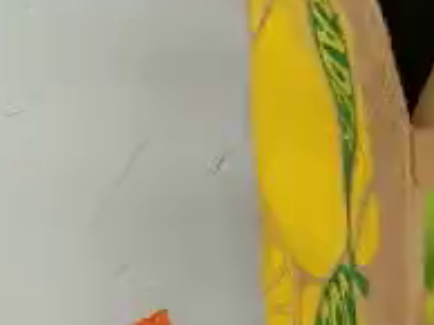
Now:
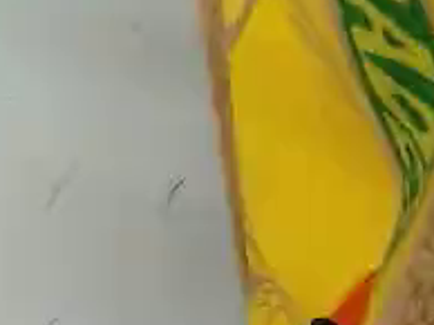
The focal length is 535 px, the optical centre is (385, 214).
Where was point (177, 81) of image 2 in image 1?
[224, 80]
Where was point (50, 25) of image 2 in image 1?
[130, 38]
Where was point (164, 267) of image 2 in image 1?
[208, 225]
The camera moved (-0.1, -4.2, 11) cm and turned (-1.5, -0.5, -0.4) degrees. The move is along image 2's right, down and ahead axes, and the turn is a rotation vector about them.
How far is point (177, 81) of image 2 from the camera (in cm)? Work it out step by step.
Same point in image 1: (224, 80)
Lens distortion: small
Without the rotation = (224, 80) rotated by (1.5, 0.5, 0.4) degrees = (229, 64)
Shift in x = 229 - 177 = 52 px
Pixels from centre = 229 - 385 = -156 px
Depth = (focal length × move right - pixels from centre × move ahead) / shift = (535 × (-0.1) - (-156) × 11) / 52 = (-53.5 - (-1716)) / 52 = 1662.5 / 52 = 32.0 cm
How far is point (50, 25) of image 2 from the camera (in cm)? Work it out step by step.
Same point in image 1: (130, 38)
Lens distortion: small
Without the rotation = (130, 38) rotated by (1.5, 0.5, 0.4) degrees = (135, 21)
Shift in x = 135 - 50 = 85 px
Pixels from centre = 135 - 385 = -250 px
Depth = (focal length × move right - pixels from centre × move ahead) / shift = (535 × (-0.1) - (-250) × 11) / 85 = (-53.5 - (-2750)) / 85 = 2696.5 / 85 = 31.7 cm
